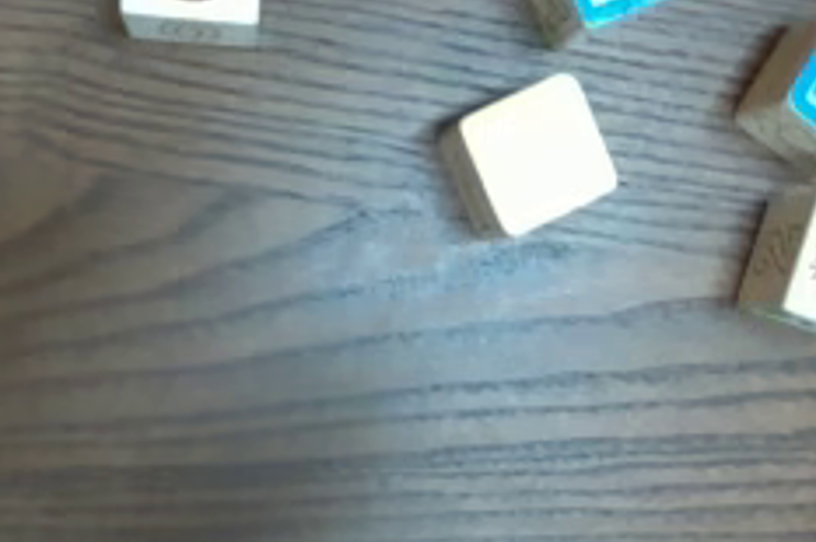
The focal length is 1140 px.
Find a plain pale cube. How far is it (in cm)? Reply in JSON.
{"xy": [523, 148], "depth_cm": 26.3}
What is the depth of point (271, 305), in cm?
29.1
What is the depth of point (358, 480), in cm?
30.0
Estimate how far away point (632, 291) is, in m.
0.304
